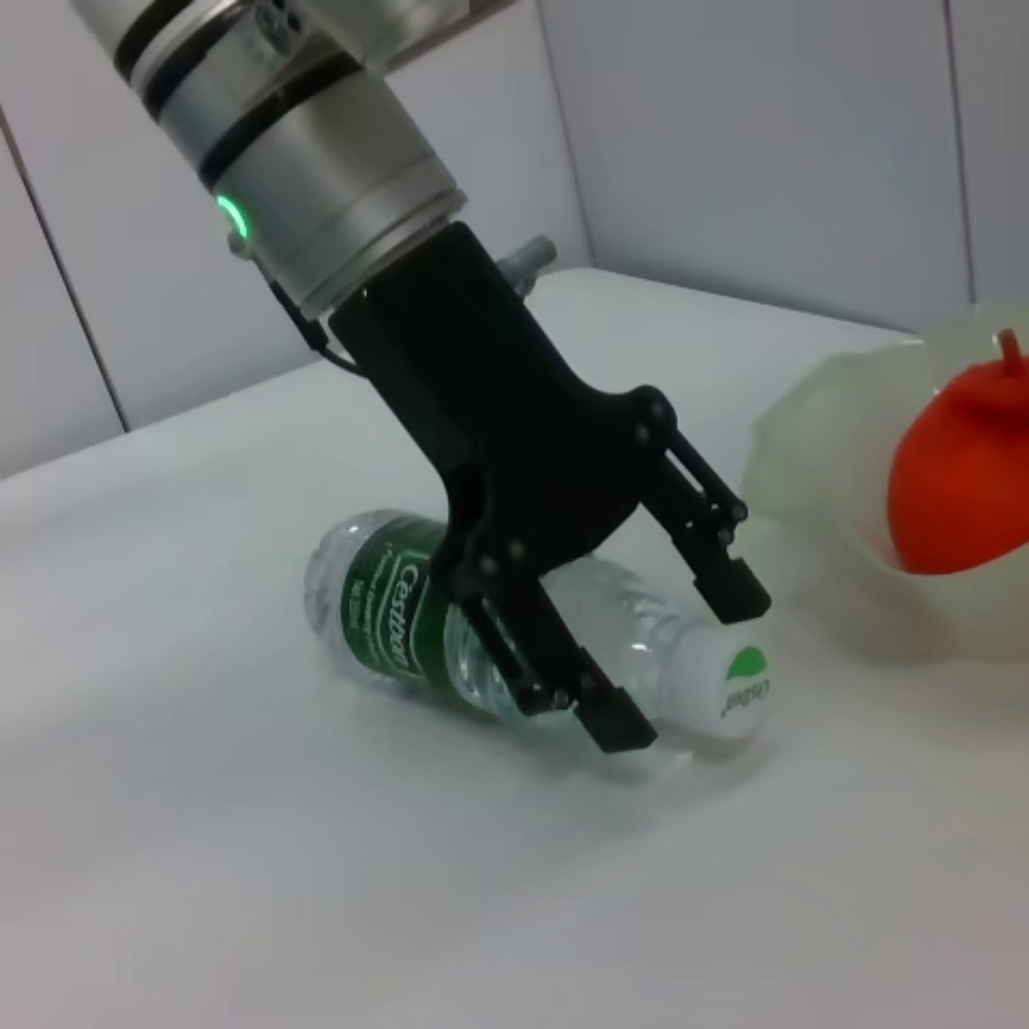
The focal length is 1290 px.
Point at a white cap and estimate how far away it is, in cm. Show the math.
Location: (714, 684)
Edge pixels: (706, 736), (728, 629)
Apparent size = sqrt((728 - 706)^2 + (736 - 629)^2) = 109 px
Physical size: about 3.1 cm
Distance from the camera = focal length * physical size / apparent size = 1290 * 3.1 / 109 = 36.7 cm
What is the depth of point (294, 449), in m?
0.75
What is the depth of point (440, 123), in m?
0.91
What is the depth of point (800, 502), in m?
0.45
